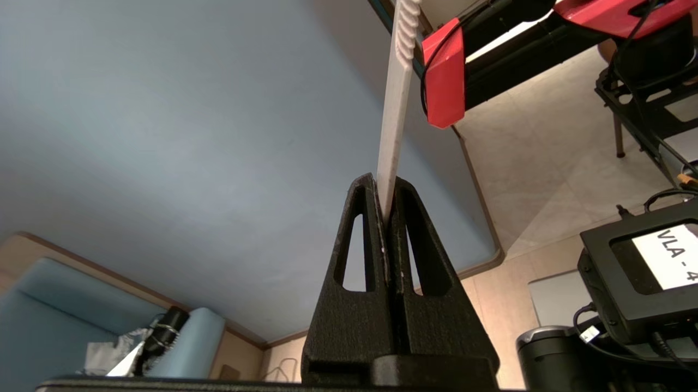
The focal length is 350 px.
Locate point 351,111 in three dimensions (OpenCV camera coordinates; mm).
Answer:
(-2, -212, 861)

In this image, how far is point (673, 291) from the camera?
13.64 inches

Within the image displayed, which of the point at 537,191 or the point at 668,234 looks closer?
the point at 668,234

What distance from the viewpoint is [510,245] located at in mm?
1374

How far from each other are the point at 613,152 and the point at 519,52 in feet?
3.537

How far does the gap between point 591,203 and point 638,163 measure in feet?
0.696

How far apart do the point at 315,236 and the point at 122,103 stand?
0.646 metres

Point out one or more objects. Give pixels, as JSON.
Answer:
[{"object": "comb", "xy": [396, 103]}]

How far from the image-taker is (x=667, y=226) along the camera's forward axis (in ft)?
1.275

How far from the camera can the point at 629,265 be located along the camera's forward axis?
0.385 m

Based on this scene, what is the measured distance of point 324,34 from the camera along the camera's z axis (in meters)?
0.747

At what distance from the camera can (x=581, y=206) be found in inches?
50.44

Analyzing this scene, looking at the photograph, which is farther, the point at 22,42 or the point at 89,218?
the point at 89,218

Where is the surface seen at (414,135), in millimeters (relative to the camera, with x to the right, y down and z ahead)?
(174, -175, 988)

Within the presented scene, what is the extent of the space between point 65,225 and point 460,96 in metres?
1.271

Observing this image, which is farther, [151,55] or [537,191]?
[537,191]

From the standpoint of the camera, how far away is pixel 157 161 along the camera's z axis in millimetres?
958

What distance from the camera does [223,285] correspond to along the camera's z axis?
135.2 cm
